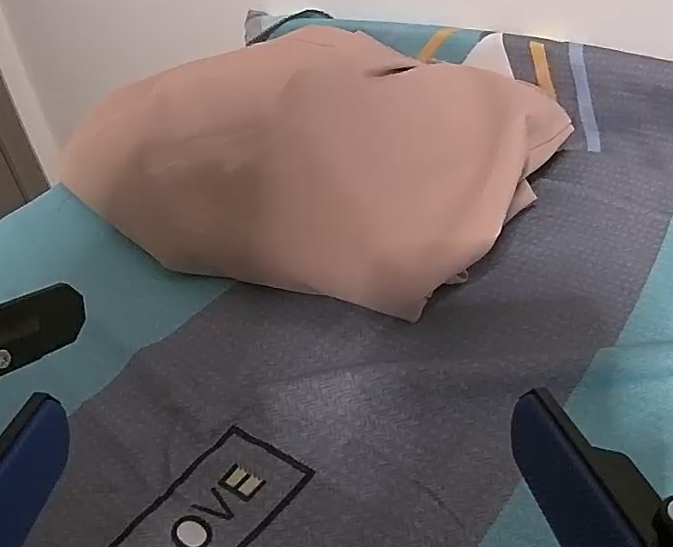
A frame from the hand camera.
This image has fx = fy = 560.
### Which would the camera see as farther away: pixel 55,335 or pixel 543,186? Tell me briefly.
pixel 543,186

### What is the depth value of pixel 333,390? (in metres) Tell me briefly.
Roughly 0.212 meters.

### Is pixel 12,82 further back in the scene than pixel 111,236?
Yes

